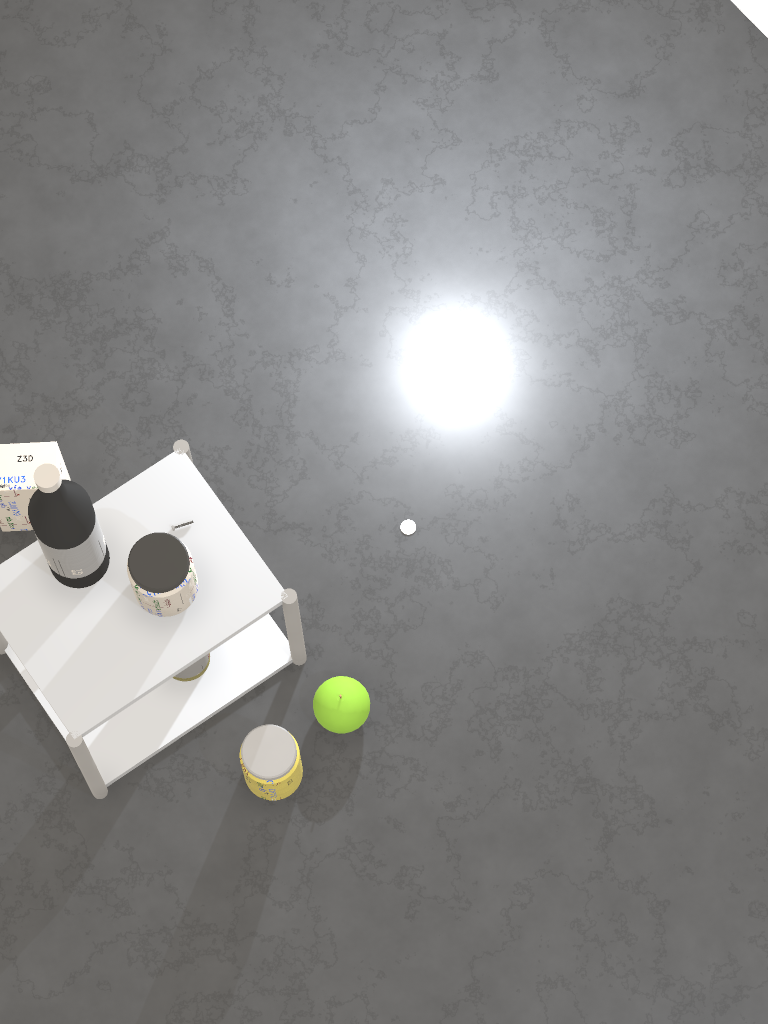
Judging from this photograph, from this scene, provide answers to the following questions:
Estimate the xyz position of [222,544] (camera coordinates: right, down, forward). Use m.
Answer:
(-0.202, 0.041, 3.328)

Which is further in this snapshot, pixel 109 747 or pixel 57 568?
pixel 109 747

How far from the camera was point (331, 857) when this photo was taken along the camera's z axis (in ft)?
11.38

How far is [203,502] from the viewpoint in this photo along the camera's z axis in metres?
3.35

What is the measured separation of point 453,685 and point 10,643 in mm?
613

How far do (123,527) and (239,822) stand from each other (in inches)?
17.19

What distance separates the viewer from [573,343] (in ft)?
12.16

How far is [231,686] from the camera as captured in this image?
3534 mm

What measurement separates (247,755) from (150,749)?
0.17 meters

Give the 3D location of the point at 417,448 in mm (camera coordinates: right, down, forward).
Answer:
(46, -87, 3657)

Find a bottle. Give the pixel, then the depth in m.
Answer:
(67, 529), 3.126 m

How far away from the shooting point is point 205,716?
11.551 ft

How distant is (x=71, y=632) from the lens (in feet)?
10.80

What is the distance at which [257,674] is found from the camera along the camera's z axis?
3.54 m

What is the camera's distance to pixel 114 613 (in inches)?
129.92

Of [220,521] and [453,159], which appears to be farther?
[453,159]

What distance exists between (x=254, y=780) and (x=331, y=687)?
166mm
